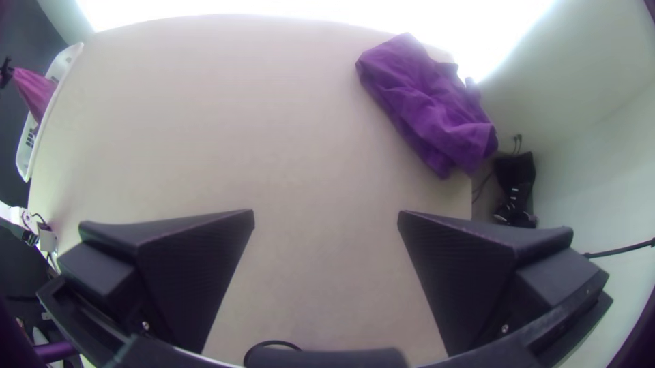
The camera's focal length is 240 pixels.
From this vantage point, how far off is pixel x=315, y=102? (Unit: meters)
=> 0.395 meters, roughly.
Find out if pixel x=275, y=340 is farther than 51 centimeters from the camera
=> no
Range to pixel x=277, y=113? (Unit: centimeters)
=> The depth is 38.3 centimeters.
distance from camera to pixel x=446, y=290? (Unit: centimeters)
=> It's roughly 6.3 centimeters from the lens.
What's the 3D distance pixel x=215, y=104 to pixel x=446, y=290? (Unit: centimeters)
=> My estimate is 42.0 centimeters.
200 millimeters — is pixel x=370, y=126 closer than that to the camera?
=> no
